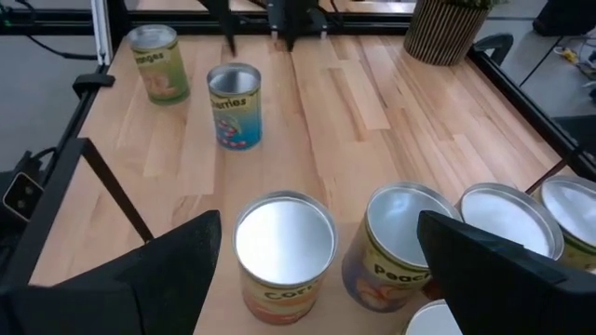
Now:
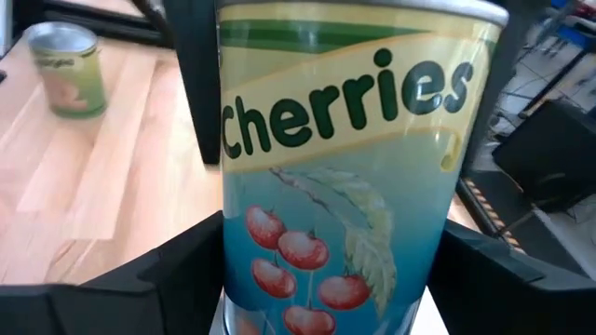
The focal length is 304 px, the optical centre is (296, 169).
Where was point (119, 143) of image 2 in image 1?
[205, 119]
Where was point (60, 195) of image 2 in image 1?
[169, 163]
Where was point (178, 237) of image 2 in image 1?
on the gripper
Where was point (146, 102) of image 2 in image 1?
hidden
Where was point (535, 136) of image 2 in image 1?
out of view
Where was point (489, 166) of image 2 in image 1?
[586, 109]
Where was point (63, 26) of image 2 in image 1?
[151, 27]
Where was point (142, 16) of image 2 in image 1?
[203, 9]
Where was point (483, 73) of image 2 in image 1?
moved
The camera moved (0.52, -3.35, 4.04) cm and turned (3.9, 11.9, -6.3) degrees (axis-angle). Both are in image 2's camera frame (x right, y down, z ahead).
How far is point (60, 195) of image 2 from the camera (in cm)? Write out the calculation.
In image 1: (169, 163)
Lens distortion: small
With the camera's turn undone = (169, 163) rotated by (-3.9, -11.9, 6.3) degrees = (87, 165)
Parallax in y = 165 - 195 = -30 px
Pixels from centre = 165 - 169 = -4 px
Depth = (focal length × move down - pixels from centre × move ahead) / parallax = (304 × (-3.35) - (-4) × 4.04) / (-30) = (-1018.4 - (-16.16)) / (-30) = -1002.24 / (-30) = 33.4 cm
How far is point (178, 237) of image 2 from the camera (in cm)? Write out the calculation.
In image 1: it moves with the camera, so can't triangulate
Depth ≈ 8.1 cm
